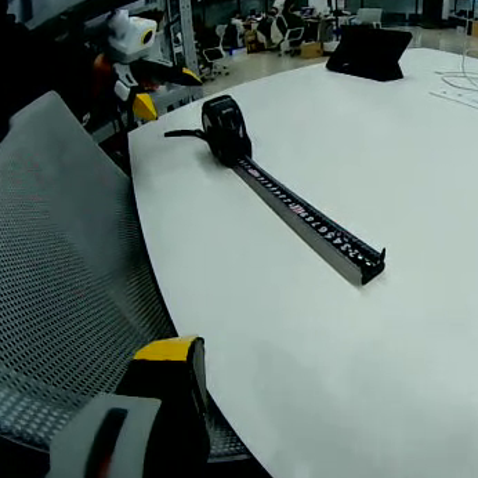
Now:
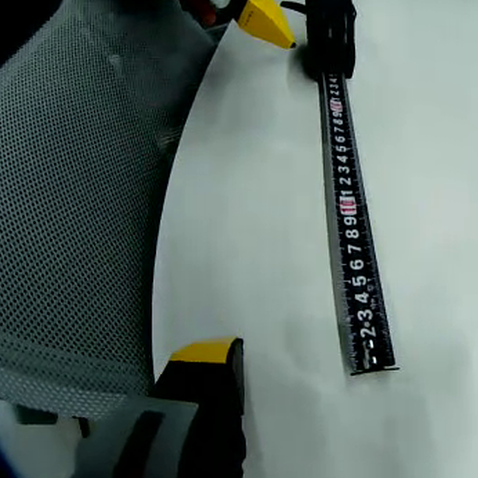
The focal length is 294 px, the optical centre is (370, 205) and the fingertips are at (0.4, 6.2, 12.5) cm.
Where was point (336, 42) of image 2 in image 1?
[236, 134]
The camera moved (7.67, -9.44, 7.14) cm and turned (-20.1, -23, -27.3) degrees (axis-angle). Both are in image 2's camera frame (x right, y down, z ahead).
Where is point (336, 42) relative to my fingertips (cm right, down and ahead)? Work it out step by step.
In image 1: (236, 134)
Lens distortion: too large to triangulate
Depth ≈ 23.5 cm
Right of the camera ≈ -3.1 cm
Down from the camera ≈ -14.7 cm
Offset = (right, down, depth) - fingertips = (-3.1, -14.7, 23.5) - (0.4, 6.2, 12.5) = (-3.5, -20.9, 11.0) cm
If I closed now, would that point be between the fingertips? no
